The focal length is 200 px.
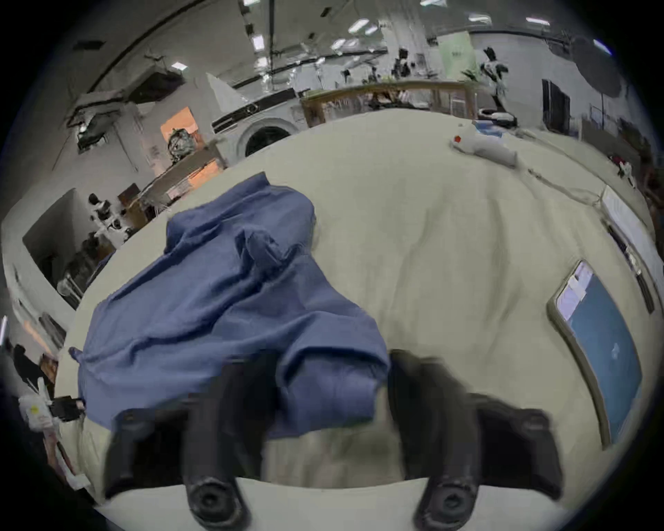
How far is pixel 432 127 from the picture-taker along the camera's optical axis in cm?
36.9

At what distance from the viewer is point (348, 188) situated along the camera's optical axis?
23.0cm

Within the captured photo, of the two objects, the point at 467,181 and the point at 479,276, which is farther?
the point at 467,181

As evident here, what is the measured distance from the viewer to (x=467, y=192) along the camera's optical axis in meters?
0.166

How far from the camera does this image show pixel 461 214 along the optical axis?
0.149 m

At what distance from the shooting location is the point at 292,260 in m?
0.198

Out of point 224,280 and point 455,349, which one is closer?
point 455,349

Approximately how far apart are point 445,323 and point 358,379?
6.9 centimetres

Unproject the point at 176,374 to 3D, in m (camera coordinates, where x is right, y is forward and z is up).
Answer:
(-0.165, 0.145, -0.116)

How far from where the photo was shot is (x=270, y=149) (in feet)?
2.076

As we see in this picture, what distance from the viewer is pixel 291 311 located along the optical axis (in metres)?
0.172

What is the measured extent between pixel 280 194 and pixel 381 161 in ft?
0.520

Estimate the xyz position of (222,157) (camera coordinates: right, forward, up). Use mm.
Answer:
(-746, 1071, 738)

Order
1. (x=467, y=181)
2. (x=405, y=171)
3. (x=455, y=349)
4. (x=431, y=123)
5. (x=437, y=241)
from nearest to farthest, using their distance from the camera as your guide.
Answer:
(x=455, y=349) < (x=437, y=241) < (x=467, y=181) < (x=405, y=171) < (x=431, y=123)

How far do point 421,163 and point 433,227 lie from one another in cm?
14.6

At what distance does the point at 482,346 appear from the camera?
0.268ft

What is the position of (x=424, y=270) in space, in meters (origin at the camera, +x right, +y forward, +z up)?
(0.063, 0.126, -0.004)

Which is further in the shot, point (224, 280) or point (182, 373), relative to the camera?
point (224, 280)

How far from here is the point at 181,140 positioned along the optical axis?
1.005 meters

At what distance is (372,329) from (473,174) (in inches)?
8.88

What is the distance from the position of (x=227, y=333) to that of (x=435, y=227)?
0.710 ft

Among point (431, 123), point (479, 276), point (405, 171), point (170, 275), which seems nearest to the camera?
point (479, 276)

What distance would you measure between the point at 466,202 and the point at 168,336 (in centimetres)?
37.0
